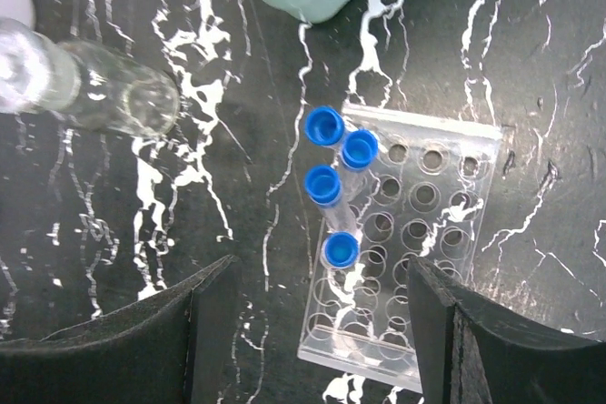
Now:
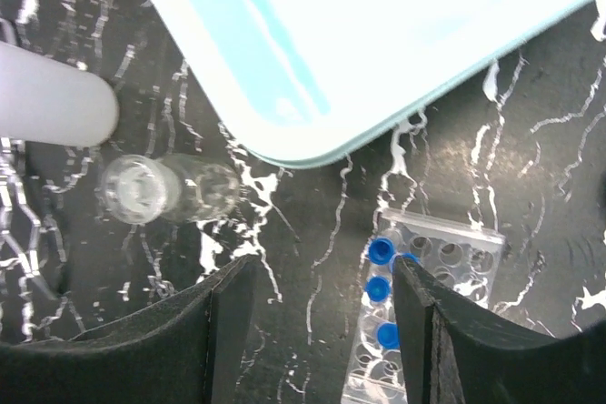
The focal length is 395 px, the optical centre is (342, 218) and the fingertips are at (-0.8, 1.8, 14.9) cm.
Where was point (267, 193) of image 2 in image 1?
[212, 105]
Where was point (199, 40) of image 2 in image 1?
out of view
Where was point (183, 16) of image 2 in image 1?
out of view
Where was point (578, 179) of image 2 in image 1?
[602, 63]
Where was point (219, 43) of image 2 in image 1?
out of view
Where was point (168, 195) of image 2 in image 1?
[53, 80]
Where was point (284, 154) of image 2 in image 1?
out of view
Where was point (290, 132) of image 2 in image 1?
out of view
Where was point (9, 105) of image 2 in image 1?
out of view
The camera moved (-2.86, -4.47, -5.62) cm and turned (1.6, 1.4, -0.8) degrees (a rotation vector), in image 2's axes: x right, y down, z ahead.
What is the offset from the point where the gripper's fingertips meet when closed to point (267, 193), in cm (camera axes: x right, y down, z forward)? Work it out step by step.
Same point in image 1: (212, 105)
Lens distortion: small
With the camera's turn undone = (212, 105) rotated by (-1.6, -1.4, 0.8) degrees = (204, 114)
Disparity in y = 114 - 193 = -79 px
Pixels from centre = 114 - 218 = -104 px
Depth = (focal length · move down - pixels from centre · move ahead) / disparity = (395 · (-4.47) - (-104) · (-5.62)) / (-79) = (-1765.65 - 584.48) / (-79) = -2350.13 / (-79) = 29.7 cm
Right of the camera = (x - centre x) · depth / focal length = (267 - 342) · 29.7 / 395 = -5.6 cm
Down from the camera = (y - centre y) · depth / focal length = (193 - 218) · 29.7 / 395 = -1.9 cm
Offset = (right, down, depth) - fingertips = (-5.6, -1.9, 29.7) - (-0.8, 1.8, 14.9) = (-4.8, -3.7, 14.8) cm
Between the fingers? no
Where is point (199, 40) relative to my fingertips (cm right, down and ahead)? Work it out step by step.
Same point in image 1: out of view, so can't triangulate
Depth ≈ 14.2 cm
Right of the camera = (x - centre x) · depth / focal length = (199 - 342) · 14.2 / 395 = -5.1 cm
Down from the camera = (y - centre y) · depth / focal length = (40 - 218) · 14.2 / 395 = -6.4 cm
Offset = (right, down, depth) - fingertips = (-5.1, -6.4, 14.2) - (-0.8, 1.8, 14.9) = (-4.3, -8.2, -0.7) cm
Between the fingers? no
